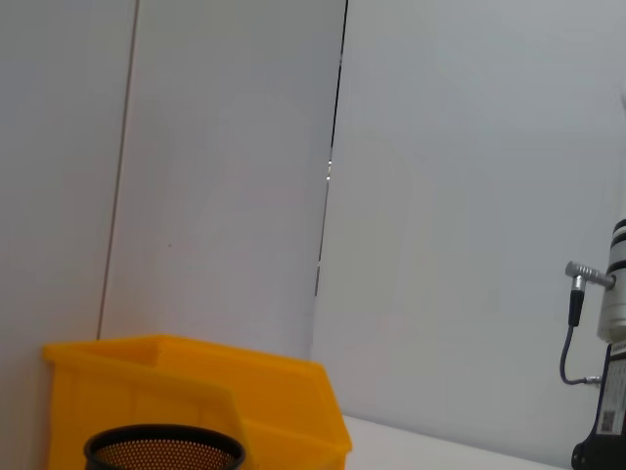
1. Depth reading at pixel (442, 292)?
0.79 meters
2. i need the depth for pixel (524, 410)
0.74 meters
3. Tell me how far into the scene pixel (179, 52) sits, measured from the camera.
0.59 meters
4. So how far away from us is pixel (540, 224) in this picture?
0.75 meters
5. How far does pixel (577, 375) lie from the point of view of this shot?
0.72 meters
6. Pixel (500, 160) or pixel (226, 125), farther from camera?
Pixel (500, 160)
7. Pixel (540, 224) is how far from pixel (524, 410)?
0.23 meters
